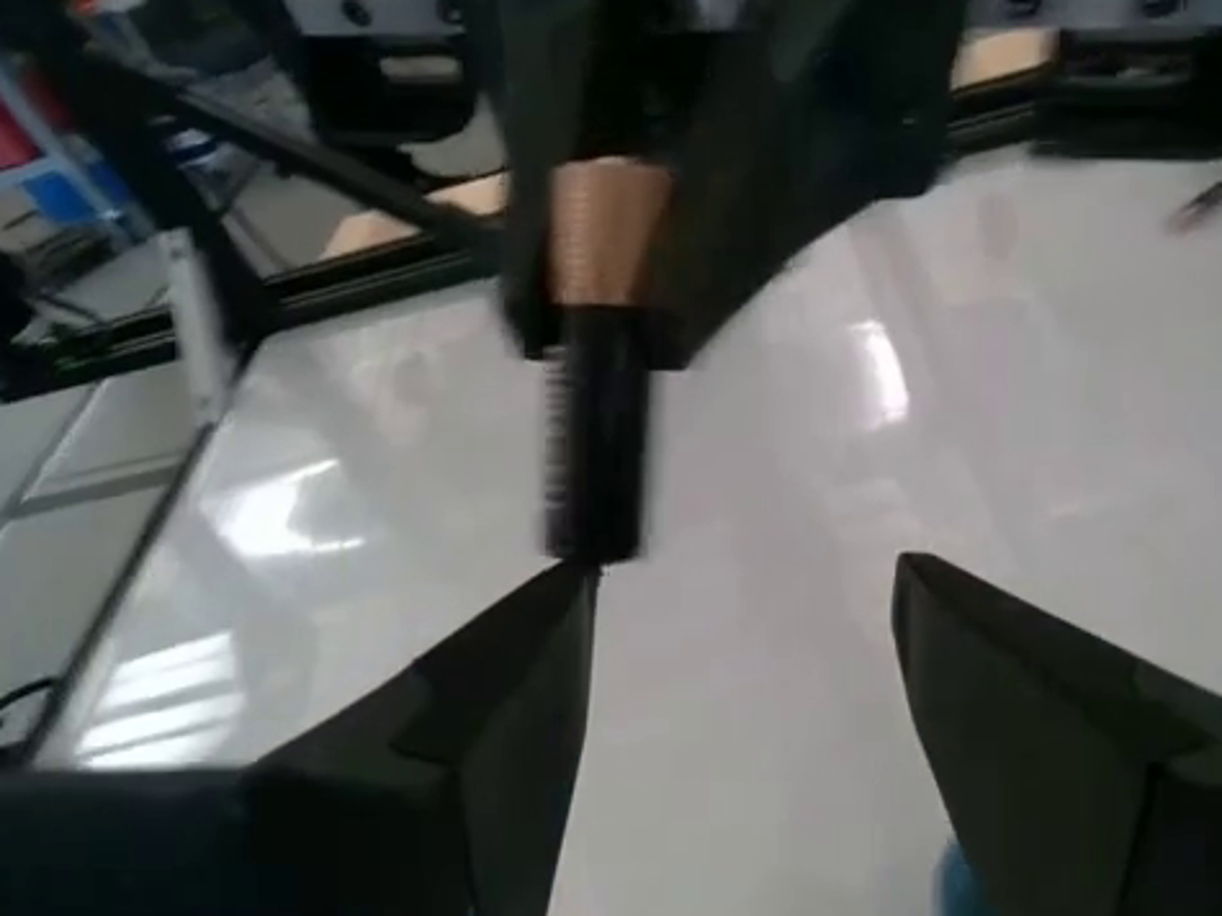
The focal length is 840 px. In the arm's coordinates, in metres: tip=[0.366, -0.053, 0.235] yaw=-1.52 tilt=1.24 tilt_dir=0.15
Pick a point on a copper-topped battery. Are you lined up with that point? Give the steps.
Copper-topped battery: pixel (608, 196)
Going straight down, the gripper lands: below the image
Error right in the image ≈ -0.005 m
Error up in the image ≈ 0.022 m
Image right, in the arm's axes = (cos(yaw), sin(yaw)) = (cos(-1.52), sin(-1.52)) = (0.051, -0.999)
Image up, in the arm's axes = (-sin(yaw), cos(yaw)) = (0.999, 0.051)
Move = error right × image right + error up × image up = -0.005 × (0.051, -0.999) + 0.022 × (0.999, 0.051) = (0.022, 0.006) m
Target = tip + move = (0.366, -0.053) + (0.022, 0.006) = (0.388, -0.047) m
Length of the move = √(0.022² + 0.006²) = 0.023 m
Lined up (within 0.02 m)? 0.023 ≥ 0.02, so no
